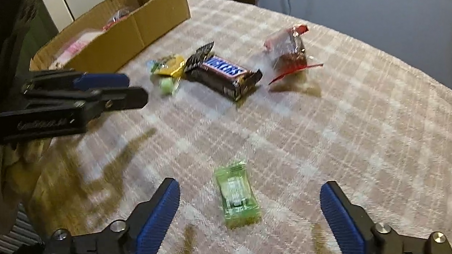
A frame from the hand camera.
Between the box and the green packet, the one lying at greater depth is the box.
The estimated width of the green packet is 2cm.
The distance separating the box at (160, 1) and the green packet at (241, 208) is roughly 28cm.
